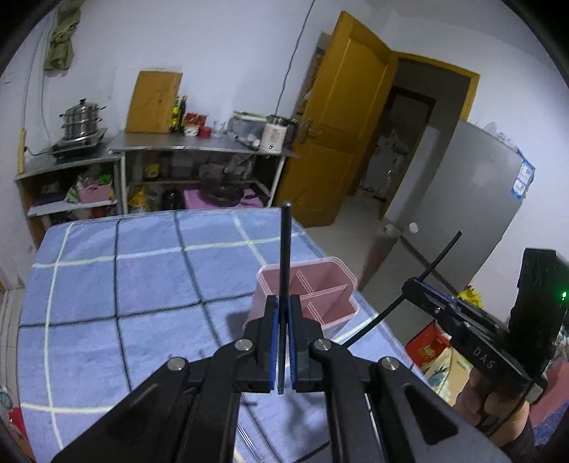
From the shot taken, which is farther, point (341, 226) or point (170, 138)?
point (341, 226)

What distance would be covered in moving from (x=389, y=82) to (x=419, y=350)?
2.157 meters

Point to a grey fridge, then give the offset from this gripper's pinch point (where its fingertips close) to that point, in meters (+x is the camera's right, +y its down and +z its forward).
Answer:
(462, 192), offset (0.894, -0.291, 0.650)

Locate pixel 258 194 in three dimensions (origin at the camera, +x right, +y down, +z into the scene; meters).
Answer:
(-0.173, -0.380, 1.639)

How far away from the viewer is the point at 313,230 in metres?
2.113

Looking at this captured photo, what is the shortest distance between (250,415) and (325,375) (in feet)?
0.887

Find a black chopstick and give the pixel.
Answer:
[285,249]

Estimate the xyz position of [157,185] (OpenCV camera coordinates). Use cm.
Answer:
(-89.4, -43.0, 136.2)

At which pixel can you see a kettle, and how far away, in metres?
[276, 134], 1.220 metres

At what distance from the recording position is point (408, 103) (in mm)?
2351

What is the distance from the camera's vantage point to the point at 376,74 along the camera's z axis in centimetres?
127.3

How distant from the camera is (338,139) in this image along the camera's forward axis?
159.3cm

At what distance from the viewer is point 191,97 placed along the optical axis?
1.152 meters

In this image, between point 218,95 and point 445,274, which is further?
point 218,95

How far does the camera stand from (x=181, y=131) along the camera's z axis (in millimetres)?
1223

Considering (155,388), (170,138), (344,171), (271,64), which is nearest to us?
(155,388)

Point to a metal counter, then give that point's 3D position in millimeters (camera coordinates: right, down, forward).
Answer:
(185, 144), at (-533, -556, 1044)

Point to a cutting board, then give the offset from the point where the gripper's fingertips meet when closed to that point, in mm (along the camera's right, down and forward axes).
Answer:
[153, 102], offset (-822, -951, 873)

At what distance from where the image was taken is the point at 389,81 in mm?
1375

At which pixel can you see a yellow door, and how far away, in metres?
[341, 125], 1.507 metres

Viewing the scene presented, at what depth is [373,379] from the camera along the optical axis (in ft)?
0.205

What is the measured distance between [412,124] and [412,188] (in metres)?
1.084

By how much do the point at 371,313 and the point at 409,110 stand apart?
3.375 metres
